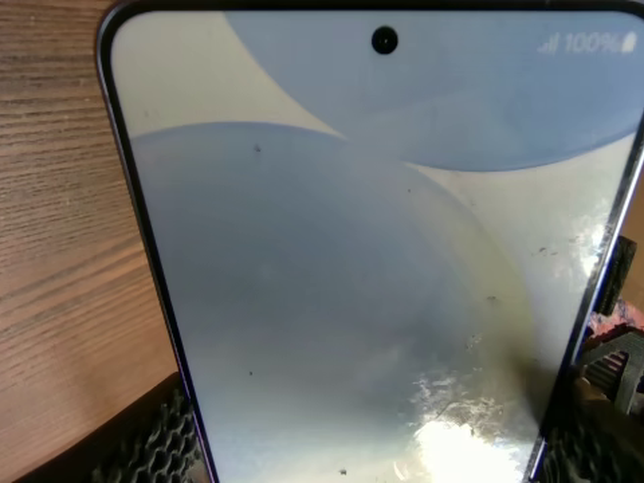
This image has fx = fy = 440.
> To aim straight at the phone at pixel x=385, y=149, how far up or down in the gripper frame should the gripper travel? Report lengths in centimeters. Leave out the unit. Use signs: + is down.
-5.6
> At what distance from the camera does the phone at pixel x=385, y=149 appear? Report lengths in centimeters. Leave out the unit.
6.3
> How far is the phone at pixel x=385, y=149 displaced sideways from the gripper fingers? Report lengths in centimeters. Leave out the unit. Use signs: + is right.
+0.5
